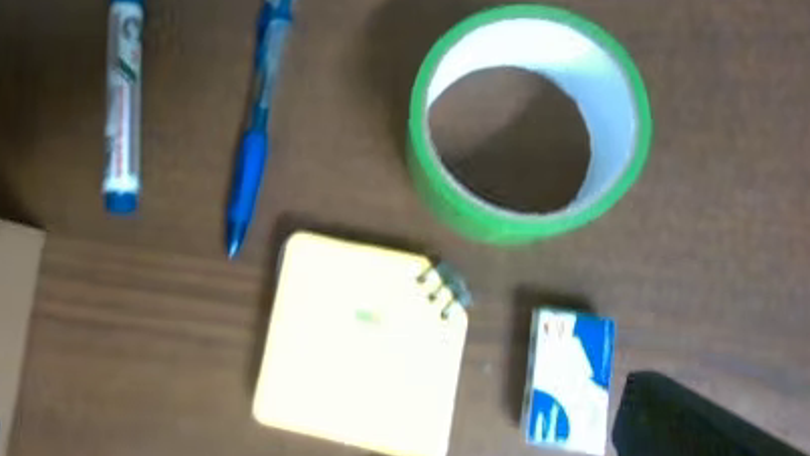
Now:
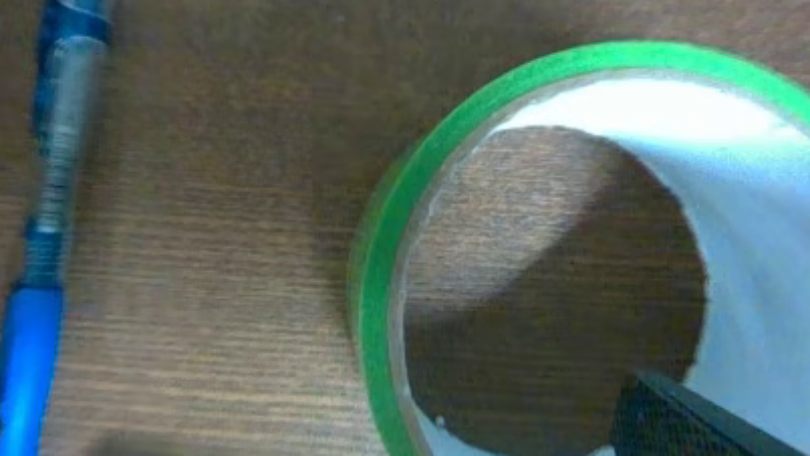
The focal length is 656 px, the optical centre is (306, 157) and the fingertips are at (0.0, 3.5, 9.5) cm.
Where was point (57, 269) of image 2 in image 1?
[266, 126]
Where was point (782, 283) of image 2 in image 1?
[603, 121]
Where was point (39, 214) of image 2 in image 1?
[260, 98]
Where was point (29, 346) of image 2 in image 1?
[252, 160]
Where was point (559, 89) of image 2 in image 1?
[487, 25]
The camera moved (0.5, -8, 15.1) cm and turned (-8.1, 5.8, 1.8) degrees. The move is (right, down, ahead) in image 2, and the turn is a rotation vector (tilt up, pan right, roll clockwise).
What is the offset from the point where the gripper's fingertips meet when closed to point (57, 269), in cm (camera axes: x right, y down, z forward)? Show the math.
Match in image 1: (266, 126)
Lens distortion: small
With the camera's turn undone = (266, 126) rotated by (8.1, -5.8, -1.8) degrees = (195, 33)
Shift in y = 33 - 269 = -236 px
Pixels from centre = 33 - 157 = -124 px
Depth = (focal length * move down - pixels from centre * move ahead) / shift = (656 * (-8) - (-124) * 15.1) / (-236) = (-5248 - (-1872.4)) / (-236) = -3375.6 / (-236) = 14.3 cm
Right of the camera = (x - centre x) * depth / focal length = (57 - 306) * 14.3 / 656 = -5.4 cm
Down from the camera = (y - centre y) * depth / focal length = (269 - 157) * 14.3 / 656 = 2.4 cm
From the fingertips = (right, down, depth) - fingertips = (-5.4, 2.4, 14.3) - (0.0, 3.5, 9.5) = (-5.4, -1.1, 4.8) cm
Between the fingers? no
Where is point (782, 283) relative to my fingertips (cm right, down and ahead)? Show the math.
Match in image 1: (603, 121)
Lens distortion: small
With the camera's turn undone = (603, 121) rotated by (8.1, -5.8, -1.8) degrees = (528, 22)
Shift in y = 22 - 283 = -261 px
Pixels from centre = 22 - 157 = -135 px
Depth = (focal length * move down - pixels from centre * move ahead) / shift = (656 * (-8) - (-135) * 15.1) / (-261) = (-5248 - (-2038.5)) / (-261) = -3209.5 / (-261) = 12.3 cm
Right of the camera = (x - centre x) * depth / focal length = (782 - 306) * 12.3 / 656 = 8.9 cm
Down from the camera = (y - centre y) * depth / focal length = (283 - 157) * 12.3 / 656 = 2.4 cm
From the fingertips = (right, down, depth) - fingertips = (8.9, 2.4, 12.3) - (0.0, 3.5, 9.5) = (8.9, -1.1, 2.8) cm
Between the fingers? no
